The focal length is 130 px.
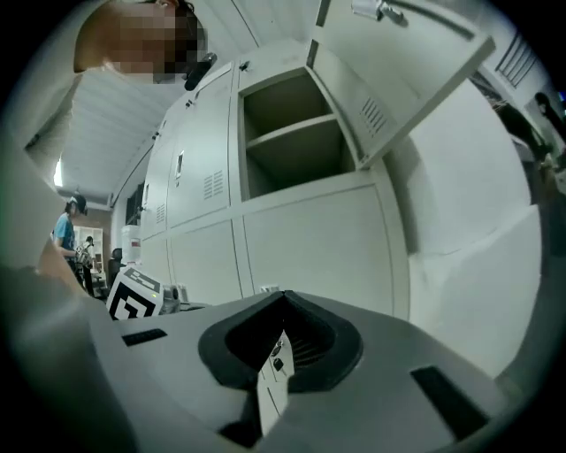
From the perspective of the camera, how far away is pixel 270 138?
33.7 cm

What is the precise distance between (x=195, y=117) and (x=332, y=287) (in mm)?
718

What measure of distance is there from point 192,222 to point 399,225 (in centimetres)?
45.6

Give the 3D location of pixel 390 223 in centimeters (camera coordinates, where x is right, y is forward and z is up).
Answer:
(17.3, 18.5, 0.6)

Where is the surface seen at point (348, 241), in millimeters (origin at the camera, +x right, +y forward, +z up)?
(107, 208, -25)

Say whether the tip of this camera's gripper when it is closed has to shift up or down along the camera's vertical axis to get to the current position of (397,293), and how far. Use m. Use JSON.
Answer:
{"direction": "down", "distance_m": 0.058}

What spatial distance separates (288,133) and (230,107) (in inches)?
8.75

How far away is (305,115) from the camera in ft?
1.585

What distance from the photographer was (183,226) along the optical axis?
1.097 feet

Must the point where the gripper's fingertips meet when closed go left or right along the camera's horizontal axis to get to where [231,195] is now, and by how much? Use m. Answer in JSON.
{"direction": "left", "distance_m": 0.111}

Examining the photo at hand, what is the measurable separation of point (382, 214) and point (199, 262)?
409mm

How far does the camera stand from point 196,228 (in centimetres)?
31.5

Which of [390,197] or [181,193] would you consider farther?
[181,193]

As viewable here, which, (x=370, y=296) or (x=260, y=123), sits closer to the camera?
(x=370, y=296)

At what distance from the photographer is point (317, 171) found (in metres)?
0.576

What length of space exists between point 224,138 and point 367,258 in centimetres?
44.0

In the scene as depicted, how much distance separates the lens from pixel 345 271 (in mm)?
206

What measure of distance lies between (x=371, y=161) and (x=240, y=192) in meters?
0.259

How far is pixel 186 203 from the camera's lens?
339mm

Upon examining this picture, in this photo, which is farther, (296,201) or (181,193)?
(181,193)

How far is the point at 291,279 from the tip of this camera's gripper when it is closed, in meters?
0.134

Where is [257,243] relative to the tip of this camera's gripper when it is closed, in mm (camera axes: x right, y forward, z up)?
(-43, 151, 20)

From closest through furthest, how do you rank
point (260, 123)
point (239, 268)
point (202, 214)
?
1. point (239, 268)
2. point (202, 214)
3. point (260, 123)

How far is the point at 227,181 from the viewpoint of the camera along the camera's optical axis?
0.294 m

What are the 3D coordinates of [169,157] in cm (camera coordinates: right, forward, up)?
(-46.8, 41.3, 28.7)

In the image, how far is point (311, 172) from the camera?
577mm

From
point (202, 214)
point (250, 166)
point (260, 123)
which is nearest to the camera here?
point (202, 214)
